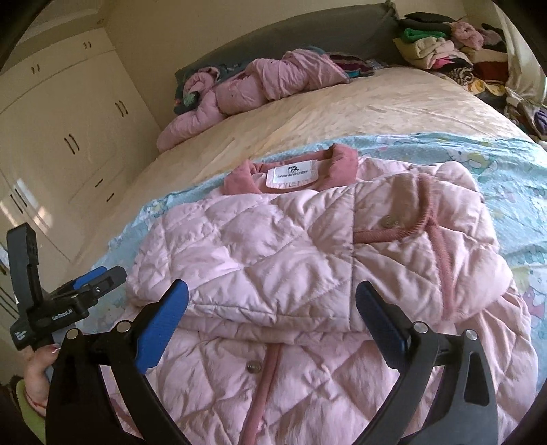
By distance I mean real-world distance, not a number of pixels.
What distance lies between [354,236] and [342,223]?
0.02 metres

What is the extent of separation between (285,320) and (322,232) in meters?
0.09

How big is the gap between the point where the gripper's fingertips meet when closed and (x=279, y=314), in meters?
0.04

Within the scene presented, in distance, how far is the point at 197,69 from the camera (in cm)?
120.3

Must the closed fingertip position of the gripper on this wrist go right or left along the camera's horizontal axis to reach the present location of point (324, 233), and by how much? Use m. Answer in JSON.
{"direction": "right", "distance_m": 0.047}

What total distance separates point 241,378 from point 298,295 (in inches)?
3.77

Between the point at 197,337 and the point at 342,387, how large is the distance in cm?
15.7

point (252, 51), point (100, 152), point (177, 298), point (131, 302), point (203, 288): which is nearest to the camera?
point (177, 298)

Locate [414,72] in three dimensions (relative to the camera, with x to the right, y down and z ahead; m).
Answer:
(0.844, -0.903, 0.773)

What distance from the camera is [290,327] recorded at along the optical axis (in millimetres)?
149

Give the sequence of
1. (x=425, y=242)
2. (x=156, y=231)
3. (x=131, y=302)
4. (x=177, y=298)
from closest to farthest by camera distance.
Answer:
(x=177, y=298) → (x=425, y=242) → (x=131, y=302) → (x=156, y=231)

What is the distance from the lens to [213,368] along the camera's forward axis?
0.534 feet

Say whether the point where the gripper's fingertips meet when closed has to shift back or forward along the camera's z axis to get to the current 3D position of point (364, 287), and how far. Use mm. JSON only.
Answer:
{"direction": "back", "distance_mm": 30}

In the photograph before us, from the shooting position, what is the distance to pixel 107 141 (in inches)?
63.52

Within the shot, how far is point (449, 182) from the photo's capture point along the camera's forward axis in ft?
0.56

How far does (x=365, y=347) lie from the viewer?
13.5cm

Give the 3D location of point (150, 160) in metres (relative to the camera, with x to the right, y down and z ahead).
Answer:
(-1.495, -0.794, 2.193)

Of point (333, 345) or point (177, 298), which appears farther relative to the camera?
point (333, 345)

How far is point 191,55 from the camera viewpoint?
5.051 ft

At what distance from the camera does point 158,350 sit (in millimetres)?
70

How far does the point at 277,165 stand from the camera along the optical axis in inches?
15.66

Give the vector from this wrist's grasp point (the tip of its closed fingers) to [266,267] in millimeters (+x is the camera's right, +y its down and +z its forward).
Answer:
(-6, 0, 48)

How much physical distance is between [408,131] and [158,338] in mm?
547

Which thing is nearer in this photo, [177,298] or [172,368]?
[177,298]

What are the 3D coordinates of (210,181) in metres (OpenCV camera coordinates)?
(-0.145, -0.104, 0.474)

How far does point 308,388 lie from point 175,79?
2649 millimetres

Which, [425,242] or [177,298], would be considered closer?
[177,298]
